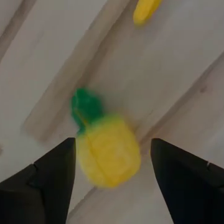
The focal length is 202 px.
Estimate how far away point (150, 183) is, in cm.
19.6
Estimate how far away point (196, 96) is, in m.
0.168
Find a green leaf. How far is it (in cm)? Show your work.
Pixel: (87, 107)
Endpoints: (77, 88), (92, 122)
Apparent span = sqrt((92 - 77)**2 + (122 - 88)**2) = 37 px
Physical span ~ 2.8 cm
Depth = focal length * physical span / apparent span = 202 * 2.8 / 37 = 15.3 cm
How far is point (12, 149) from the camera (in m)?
0.194
